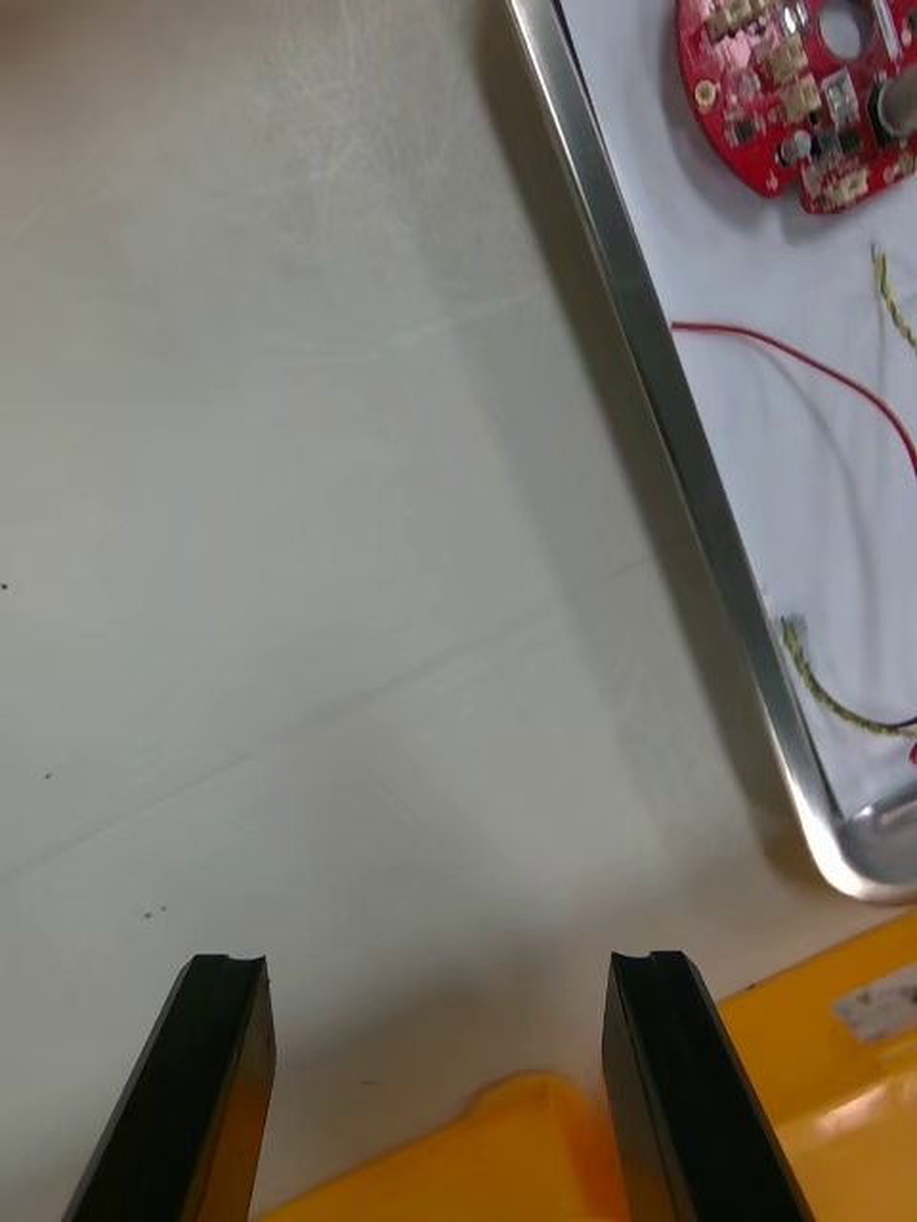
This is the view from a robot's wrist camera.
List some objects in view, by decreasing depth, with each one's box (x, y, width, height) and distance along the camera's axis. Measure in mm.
1. yellow plastic bin: [264, 1077, 363, 145]; 275 mm
2. metal tray: [506, 0, 411, 905]; 274 mm
3. yellow black twisted wire: [779, 617, 138, 122]; 263 mm
4. red wire: [672, 321, 245, 154]; 238 mm
5. yellow black twisted wire: [873, 248, 44, 105]; 237 mm
6. yellow plastic bin: [720, 913, 197, 309]; 232 mm
7. red circuit board: [676, 0, 241, 214]; 219 mm

